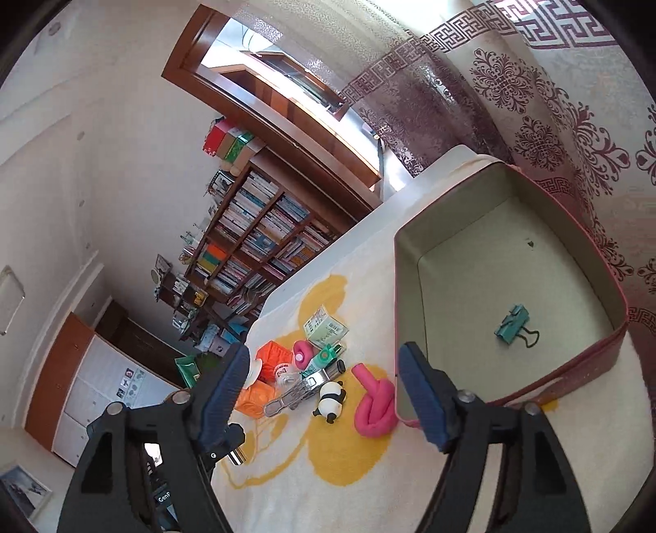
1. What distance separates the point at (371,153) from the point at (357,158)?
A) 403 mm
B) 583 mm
B)
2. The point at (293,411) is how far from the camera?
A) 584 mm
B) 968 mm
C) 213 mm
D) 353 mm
D)
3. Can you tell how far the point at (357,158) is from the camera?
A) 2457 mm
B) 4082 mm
A)
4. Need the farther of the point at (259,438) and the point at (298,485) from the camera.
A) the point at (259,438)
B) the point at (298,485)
A)
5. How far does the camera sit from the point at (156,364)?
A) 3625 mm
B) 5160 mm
A)
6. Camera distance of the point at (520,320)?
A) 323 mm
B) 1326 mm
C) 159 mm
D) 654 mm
C)
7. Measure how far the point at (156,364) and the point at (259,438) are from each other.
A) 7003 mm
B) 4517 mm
B)
